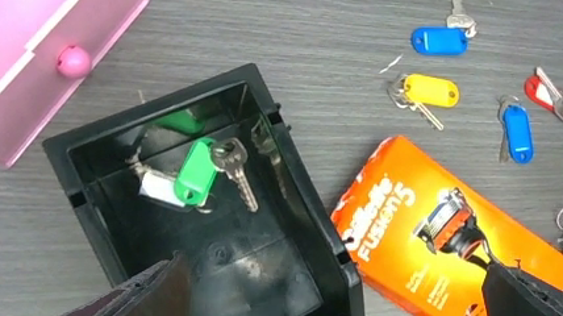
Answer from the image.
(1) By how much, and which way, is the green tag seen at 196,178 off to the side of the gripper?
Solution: Left: 0.098 meters.
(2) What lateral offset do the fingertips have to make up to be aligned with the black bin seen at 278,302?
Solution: Left: 0.048 meters.
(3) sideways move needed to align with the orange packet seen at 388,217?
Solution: Right: 0.029 meters.
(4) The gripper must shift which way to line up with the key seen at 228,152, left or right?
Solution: Left.
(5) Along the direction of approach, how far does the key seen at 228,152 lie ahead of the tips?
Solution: Roughly 0.175 meters.
